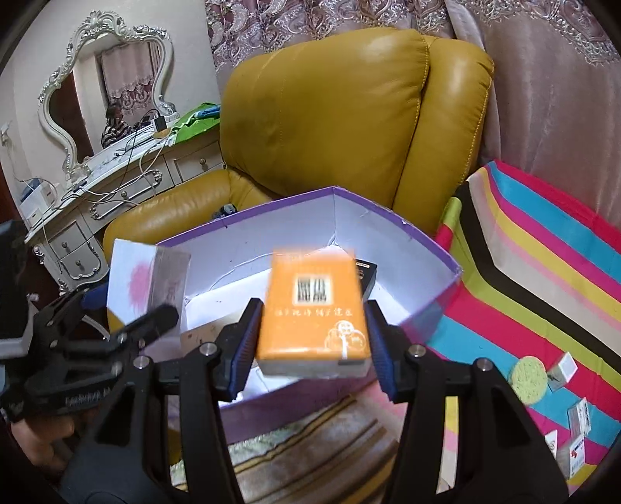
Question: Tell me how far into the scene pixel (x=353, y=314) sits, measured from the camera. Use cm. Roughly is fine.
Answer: 10 centimetres

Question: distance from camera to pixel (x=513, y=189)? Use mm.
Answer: 392 millimetres

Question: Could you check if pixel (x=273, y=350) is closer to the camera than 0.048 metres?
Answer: no

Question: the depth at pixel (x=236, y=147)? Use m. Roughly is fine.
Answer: 0.62 metres

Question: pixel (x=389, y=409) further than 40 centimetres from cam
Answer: no

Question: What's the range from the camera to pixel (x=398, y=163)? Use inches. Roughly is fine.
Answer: 13 inches

